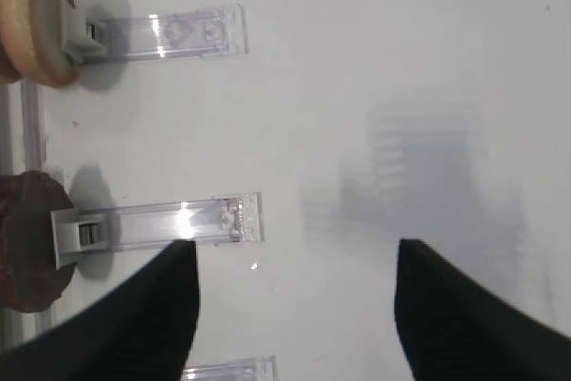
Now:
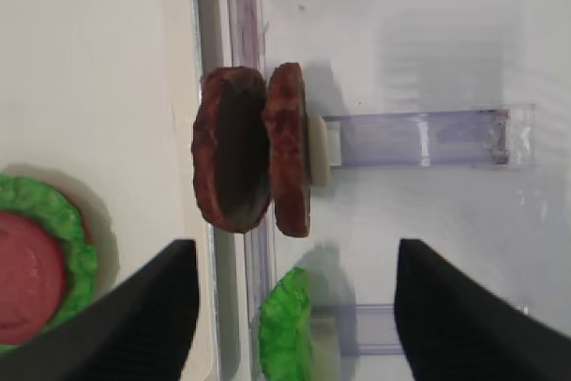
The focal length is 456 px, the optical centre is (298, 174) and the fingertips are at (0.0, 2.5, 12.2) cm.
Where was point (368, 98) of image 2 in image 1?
[131, 193]
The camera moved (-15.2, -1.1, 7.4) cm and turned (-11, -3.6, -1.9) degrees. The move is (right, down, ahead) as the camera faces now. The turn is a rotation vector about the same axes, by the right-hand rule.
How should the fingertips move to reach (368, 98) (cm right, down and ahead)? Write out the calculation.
Same point in image 1: (131, 193)
Lens distortion: small
Corrected for the turn = (131, 193) rotated by (11, 3.6, 1.9) degrees = (162, 100)
Parallax in x = 162 − 368 = -206 px
Pixels from centre = 162 − 298 = -136 px
Depth = (focal length × move right − pixels from centre × move ahead) ÷ parallax = (456 × (-15.2) − (-136) × 7.4) ÷ (-206) = (-6931.2 − (-1006.4)) ÷ (-206) = -5924.8 ÷ (-206) = 28.8 cm
Right of the camera = (x − centre x) × depth ÷ focal length = (368 − 298) × 28.8 ÷ 456 = 4.4 cm
Down from the camera = (y − centre y) × depth ÷ focal length = (98 − 174) × 28.8 ÷ 456 = -4.8 cm
From the fingertips = (right, down, depth) − fingertips = (4.4, -4.8, 28.8) − (0.0, 2.5, 12.2) = (4.4, -7.3, 16.6) cm
Between the fingers? no
